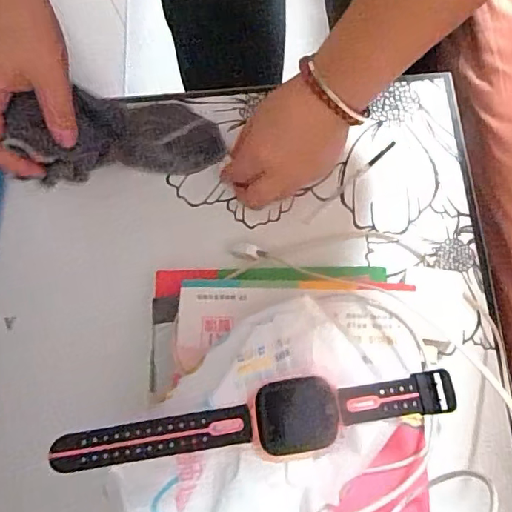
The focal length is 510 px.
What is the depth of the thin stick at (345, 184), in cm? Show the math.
Edge pixels: (302, 222), (396, 142)
Physical size ≈ 11.1 cm
Size in the image = sqrt((396 - 302)^2 + (222 - 142)^2) = 123 px
Depth = focal length * physical size / size in the image = 510 * 11.1 / 123 = 46.0 cm
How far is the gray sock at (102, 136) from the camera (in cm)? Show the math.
Edge pixels: (4, 142), (218, 125)
Physical size ≈ 17.5 cm
Size in the image = sqrt((218 - 4)^2 + (142 - 125)^2) = 215 px
Depth = focal length * physical size / size in the image = 510 * 17.5 / 215 = 41.5 cm
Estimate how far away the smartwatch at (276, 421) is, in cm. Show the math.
Edge pixels: (47, 460), (454, 390)
Physical size ≈ 23.5 cm
Size in the image = sqrt((454 - 47)^2 + (460 - 390)^2) = 413 px
Depth = focal length * physical size / size in the image = 510 * 23.5 / 413 = 29.0 cm
